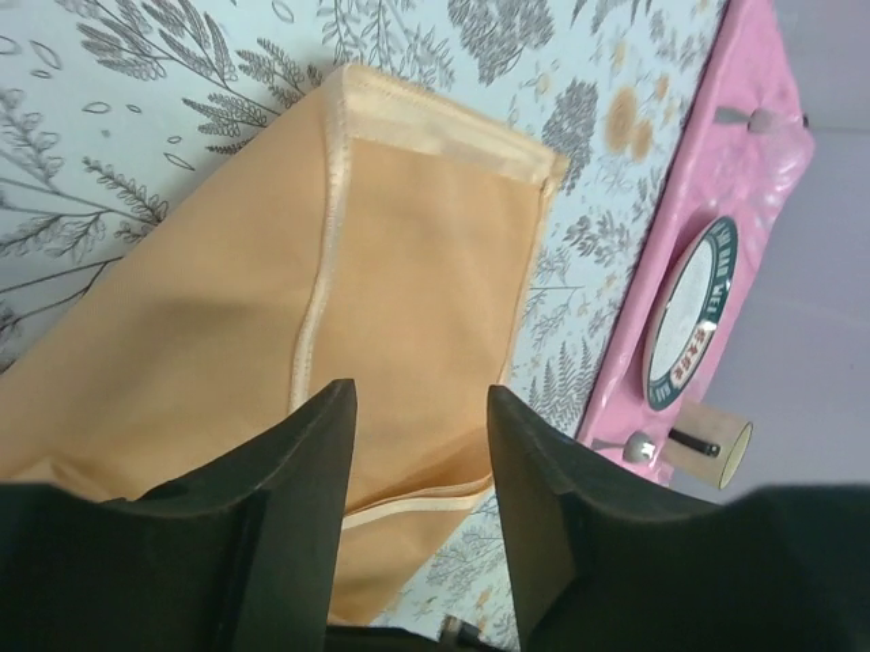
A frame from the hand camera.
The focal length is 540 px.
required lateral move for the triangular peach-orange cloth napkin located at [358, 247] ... Left.
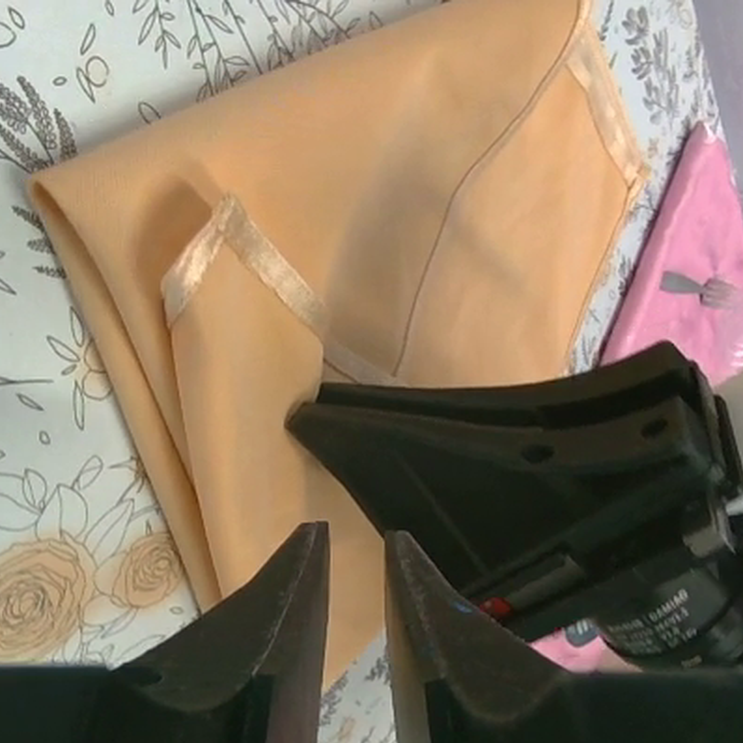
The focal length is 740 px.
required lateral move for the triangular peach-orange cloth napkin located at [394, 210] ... Right.
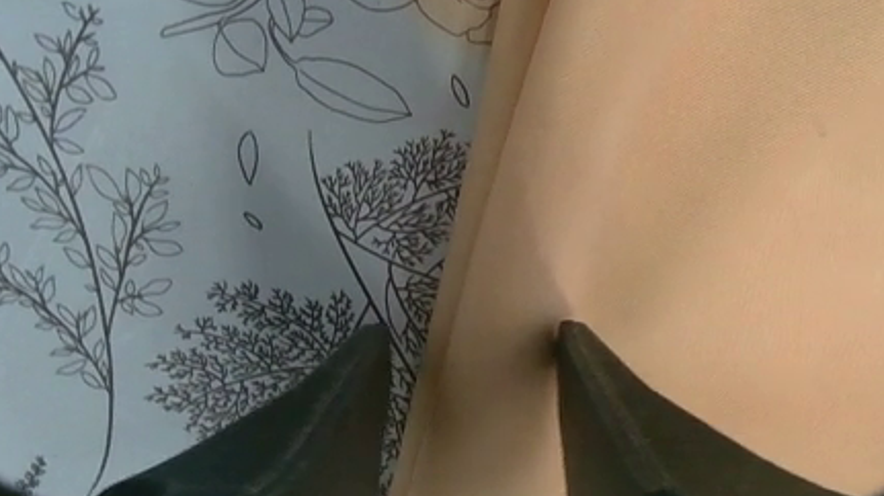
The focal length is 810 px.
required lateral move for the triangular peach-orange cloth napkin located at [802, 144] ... Right.
